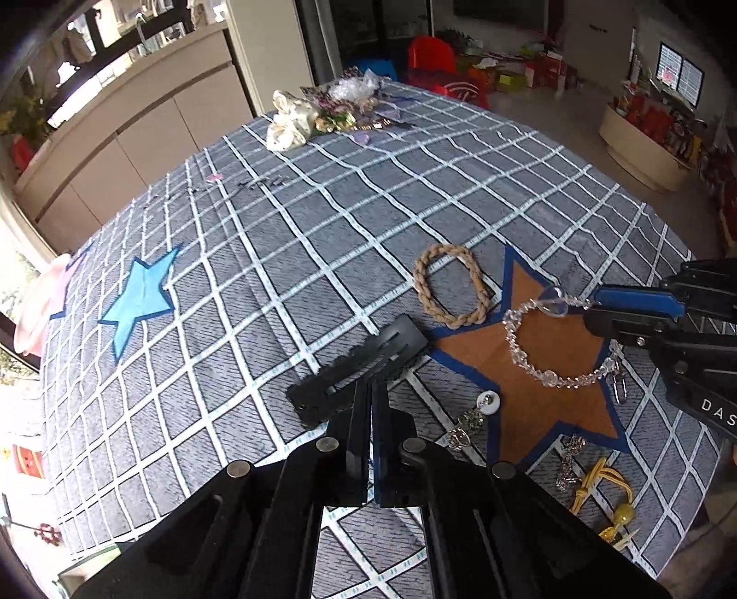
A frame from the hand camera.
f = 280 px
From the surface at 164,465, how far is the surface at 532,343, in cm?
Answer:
24.2 centimeters
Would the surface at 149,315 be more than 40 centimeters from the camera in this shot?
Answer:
no
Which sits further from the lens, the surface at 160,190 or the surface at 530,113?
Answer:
the surface at 530,113
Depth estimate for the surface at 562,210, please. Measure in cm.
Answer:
19.8 centimeters
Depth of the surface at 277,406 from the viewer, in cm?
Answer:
14.4 centimeters
